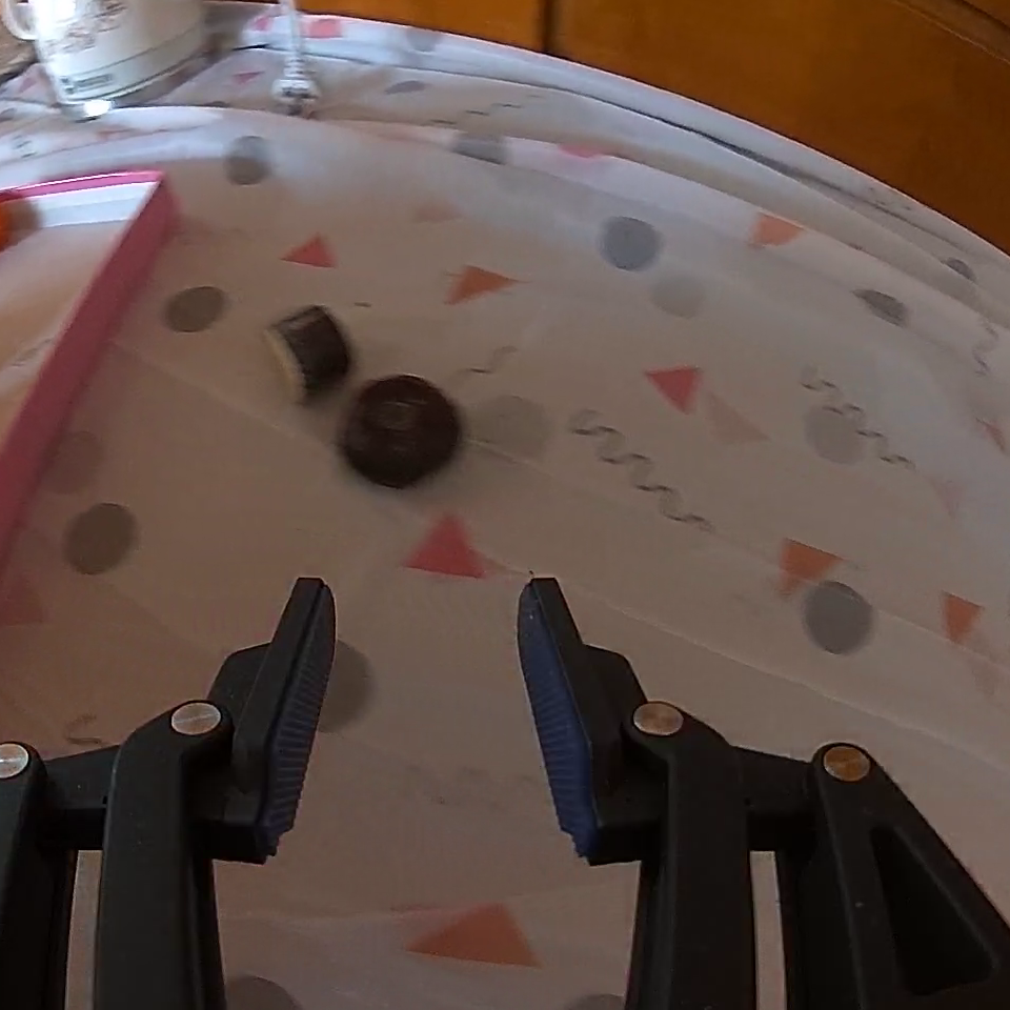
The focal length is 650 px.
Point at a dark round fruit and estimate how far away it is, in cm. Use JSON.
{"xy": [400, 431], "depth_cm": 22.7}
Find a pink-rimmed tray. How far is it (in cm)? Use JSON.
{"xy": [26, 322], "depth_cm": 29.1}
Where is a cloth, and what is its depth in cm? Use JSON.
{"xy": [815, 460], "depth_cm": 24.0}
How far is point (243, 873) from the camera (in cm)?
15.4
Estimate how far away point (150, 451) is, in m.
0.244
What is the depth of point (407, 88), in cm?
41.4
